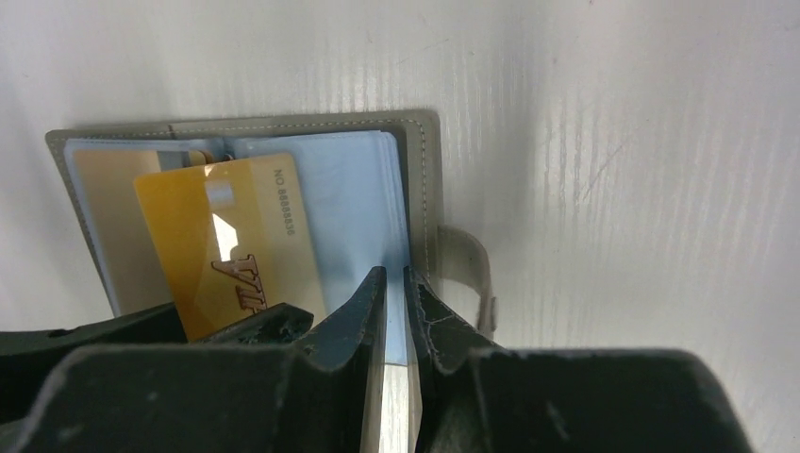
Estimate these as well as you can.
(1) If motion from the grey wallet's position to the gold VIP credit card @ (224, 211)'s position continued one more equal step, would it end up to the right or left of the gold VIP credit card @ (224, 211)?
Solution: left
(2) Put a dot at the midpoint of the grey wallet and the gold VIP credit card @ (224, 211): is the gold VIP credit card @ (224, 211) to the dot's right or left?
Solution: left
